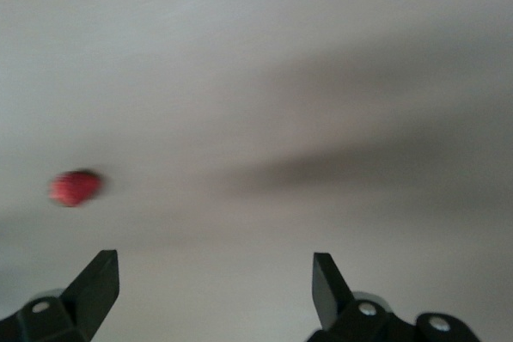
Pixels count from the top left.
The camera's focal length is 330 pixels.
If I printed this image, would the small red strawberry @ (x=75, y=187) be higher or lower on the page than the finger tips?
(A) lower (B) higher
B
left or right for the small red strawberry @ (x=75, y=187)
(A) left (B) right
A
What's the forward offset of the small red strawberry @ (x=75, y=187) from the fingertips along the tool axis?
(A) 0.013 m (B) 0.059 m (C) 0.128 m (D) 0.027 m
C
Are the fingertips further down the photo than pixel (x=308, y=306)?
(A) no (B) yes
A
